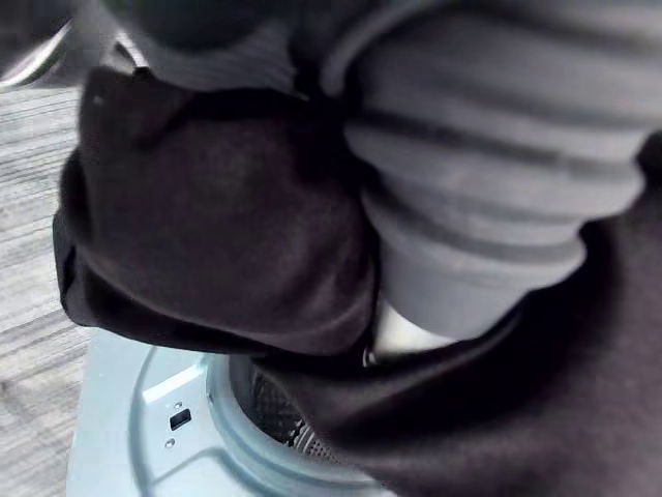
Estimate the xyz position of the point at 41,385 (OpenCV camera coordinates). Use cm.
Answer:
(-58.7, 24.9, 61.7)

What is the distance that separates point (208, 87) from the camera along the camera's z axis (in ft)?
0.20

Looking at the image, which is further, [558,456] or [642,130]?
[558,456]

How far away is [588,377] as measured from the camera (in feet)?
0.22

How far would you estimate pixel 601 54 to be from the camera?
0.04 meters

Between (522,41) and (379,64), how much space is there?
0.02 metres

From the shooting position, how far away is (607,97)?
0.04 metres

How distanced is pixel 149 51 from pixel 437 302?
0.254 feet

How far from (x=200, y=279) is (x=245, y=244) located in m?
0.01

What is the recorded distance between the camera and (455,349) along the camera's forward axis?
0.08 metres

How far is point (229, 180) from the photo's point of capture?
0.06m

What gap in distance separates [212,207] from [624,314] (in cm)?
8.7

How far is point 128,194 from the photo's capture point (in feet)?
0.21

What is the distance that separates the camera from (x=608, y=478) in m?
0.07

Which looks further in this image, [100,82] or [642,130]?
[100,82]

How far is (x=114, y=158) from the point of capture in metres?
0.07

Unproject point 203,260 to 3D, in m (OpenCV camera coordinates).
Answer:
(-0.028, 0.000, 0.064)

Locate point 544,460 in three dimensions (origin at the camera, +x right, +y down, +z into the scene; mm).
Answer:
(46, 45, 70)

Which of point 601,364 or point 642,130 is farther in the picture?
point 601,364
